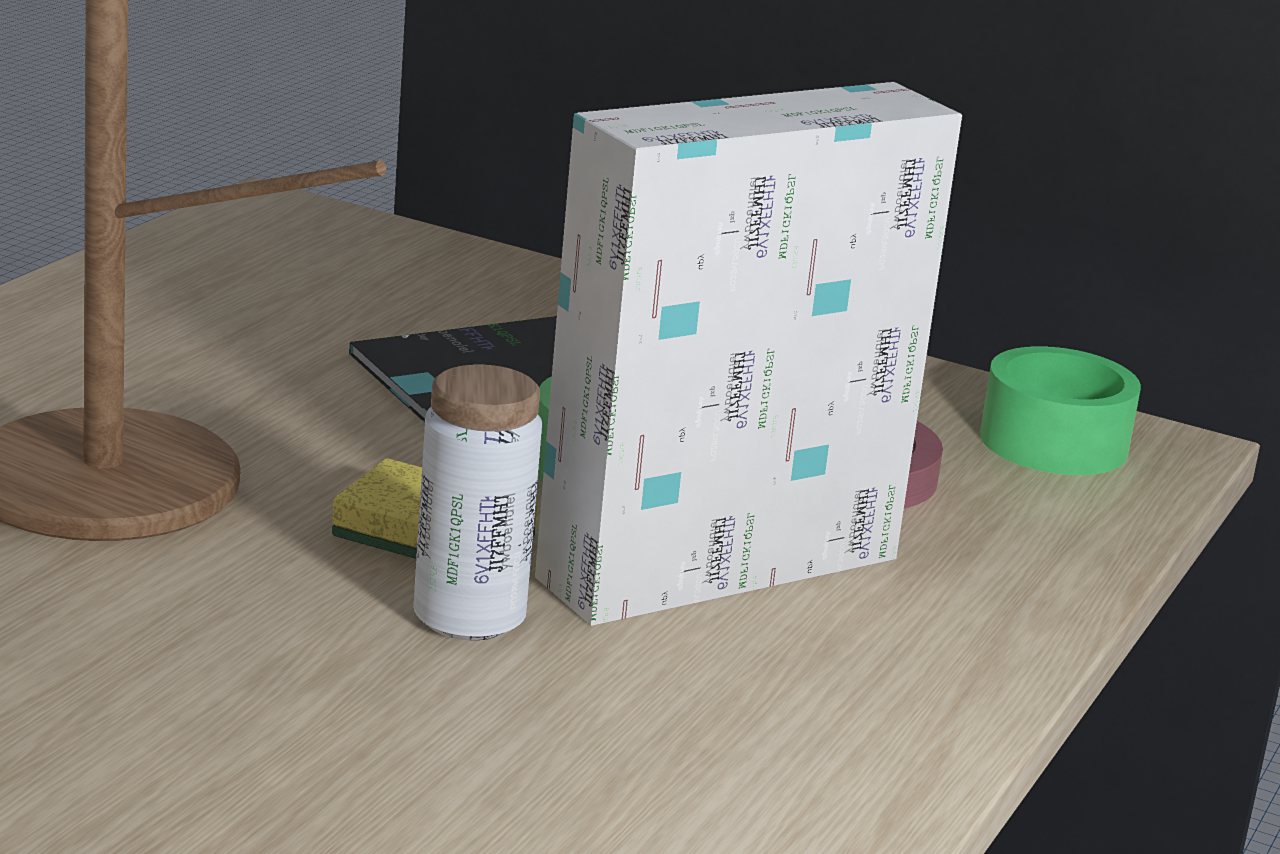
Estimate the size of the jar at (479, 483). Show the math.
Actual span ≈ 14.6 cm
Edge pixels: (469, 640), (487, 365)
Span in pixels = √((487 − 469)² + (640 − 365)²) = 276 px
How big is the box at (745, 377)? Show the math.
Actual span ≈ 27.9 cm
Edge pixels: (727, 595), (769, 94)
Span in pixels = √((769 − 727)² + (595 − 94)²) = 503 px
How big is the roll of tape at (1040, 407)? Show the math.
Actual span ≈ 9.4 cm
Edge pixels: (985, 398), (1133, 423)
Span in pixels = √((1133 − 985)² + (423 − 398)²) = 150 px
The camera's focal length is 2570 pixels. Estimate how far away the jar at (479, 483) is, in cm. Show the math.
Depth = focal length × actual span / span in pixels = 2570 × 14.6 / 276 = 135.9 cm
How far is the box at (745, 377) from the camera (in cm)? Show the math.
Depth = focal length × actual span / span in pixels = 2570 × 27.9 / 503 = 142.6 cm
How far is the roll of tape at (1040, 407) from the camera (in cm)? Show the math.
Depth = focal length × actual span / span in pixels = 2570 × 9.4 / 150 = 161.1 cm
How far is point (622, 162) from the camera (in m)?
1.29
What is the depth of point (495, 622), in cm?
135.7
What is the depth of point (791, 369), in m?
1.40
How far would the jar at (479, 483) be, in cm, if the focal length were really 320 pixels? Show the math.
Depth = focal length × actual span / span in pixels = 320 × 14.6 / 276 = 16.9 cm
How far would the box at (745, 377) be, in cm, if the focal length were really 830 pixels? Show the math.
Depth = focal length × actual span / span in pixels = 830 × 27.9 / 503 = 46.0 cm
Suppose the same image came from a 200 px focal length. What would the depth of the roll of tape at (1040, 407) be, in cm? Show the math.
Depth = focal length × actual span / span in pixels = 200 × 9.4 / 150 = 12.5 cm
